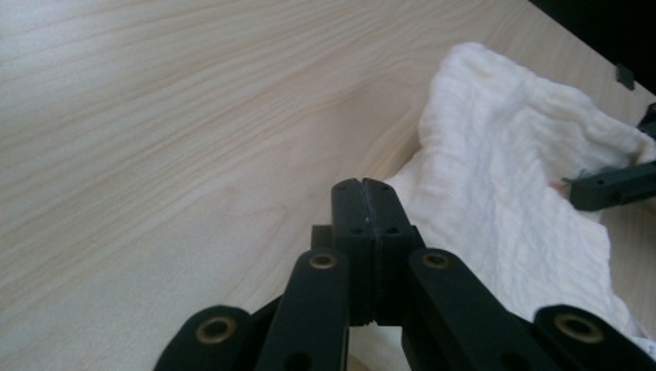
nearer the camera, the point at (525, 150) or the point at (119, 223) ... The point at (119, 223)
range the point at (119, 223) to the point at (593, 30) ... 54.6cm
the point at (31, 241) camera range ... 10.7cm
